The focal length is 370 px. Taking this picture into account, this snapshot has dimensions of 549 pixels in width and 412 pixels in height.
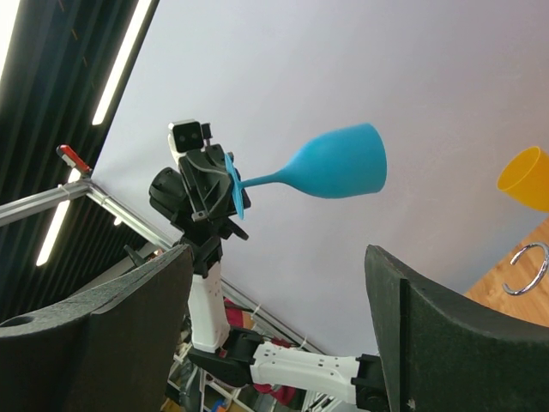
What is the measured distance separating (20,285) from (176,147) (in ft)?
12.64

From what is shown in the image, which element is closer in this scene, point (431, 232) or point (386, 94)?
point (386, 94)

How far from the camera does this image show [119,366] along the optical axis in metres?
0.09

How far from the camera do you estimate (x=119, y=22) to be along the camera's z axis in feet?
8.14

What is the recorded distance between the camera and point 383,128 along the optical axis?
2.567ft

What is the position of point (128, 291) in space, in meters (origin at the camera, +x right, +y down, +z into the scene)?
(-0.037, 0.022, 0.095)

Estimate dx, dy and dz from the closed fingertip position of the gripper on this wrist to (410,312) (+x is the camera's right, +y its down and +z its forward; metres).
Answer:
(0.032, 0.007, -0.061)

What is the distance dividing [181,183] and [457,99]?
1.846 feet

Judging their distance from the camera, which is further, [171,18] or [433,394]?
[171,18]

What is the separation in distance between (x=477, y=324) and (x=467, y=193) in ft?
2.63

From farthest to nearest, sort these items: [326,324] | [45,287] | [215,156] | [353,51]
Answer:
[45,287] > [326,324] > [353,51] > [215,156]

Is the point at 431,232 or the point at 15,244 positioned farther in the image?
the point at 15,244

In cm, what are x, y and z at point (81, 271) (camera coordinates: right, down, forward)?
(-225.2, 77.0, 442.6)

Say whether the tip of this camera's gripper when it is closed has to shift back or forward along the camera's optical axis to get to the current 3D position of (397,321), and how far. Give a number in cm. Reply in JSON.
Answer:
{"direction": "back", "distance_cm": 5.0}

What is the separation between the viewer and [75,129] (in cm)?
274.3

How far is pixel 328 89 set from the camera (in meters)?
0.79

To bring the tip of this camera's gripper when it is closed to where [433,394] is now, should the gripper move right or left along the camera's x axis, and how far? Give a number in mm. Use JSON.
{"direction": "right", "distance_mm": 31}

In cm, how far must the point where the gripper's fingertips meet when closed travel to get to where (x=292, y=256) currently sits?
80.5

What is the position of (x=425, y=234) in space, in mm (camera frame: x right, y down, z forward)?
(347, 66, 827)

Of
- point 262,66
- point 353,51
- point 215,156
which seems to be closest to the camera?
point 215,156

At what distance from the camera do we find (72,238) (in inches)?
152.22

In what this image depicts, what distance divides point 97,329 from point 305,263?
87.9cm

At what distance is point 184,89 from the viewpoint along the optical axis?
2.915 feet

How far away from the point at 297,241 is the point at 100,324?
0.86m

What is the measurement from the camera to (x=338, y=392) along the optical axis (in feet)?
2.04

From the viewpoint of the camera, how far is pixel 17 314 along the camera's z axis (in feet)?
12.52

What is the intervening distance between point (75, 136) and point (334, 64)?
258.7cm
